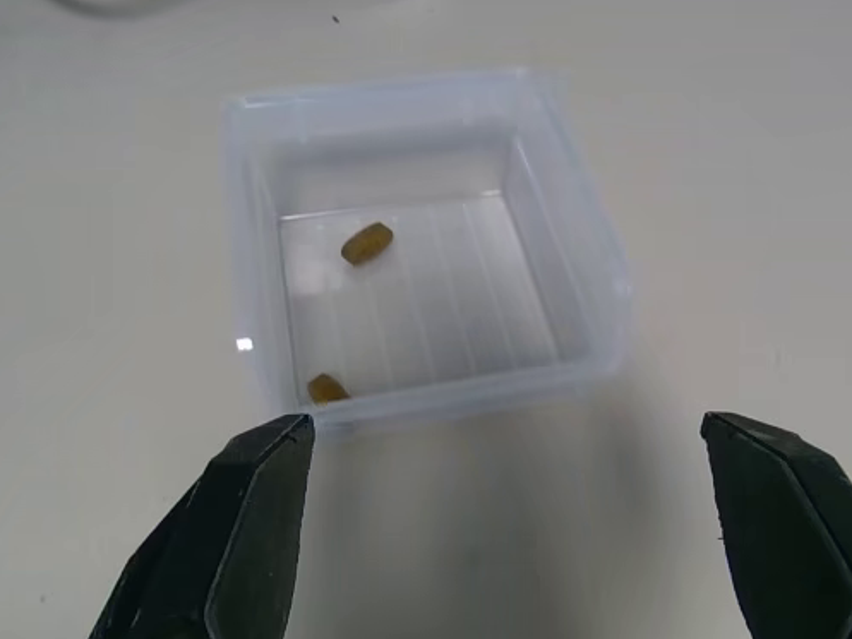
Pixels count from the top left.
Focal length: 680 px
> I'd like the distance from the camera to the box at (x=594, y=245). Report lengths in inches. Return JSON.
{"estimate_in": 8.4}
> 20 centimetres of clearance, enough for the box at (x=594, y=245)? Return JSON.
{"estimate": true}
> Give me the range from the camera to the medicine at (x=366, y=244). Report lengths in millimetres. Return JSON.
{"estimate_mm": 211}
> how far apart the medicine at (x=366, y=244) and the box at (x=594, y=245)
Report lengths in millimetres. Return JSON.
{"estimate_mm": 72}
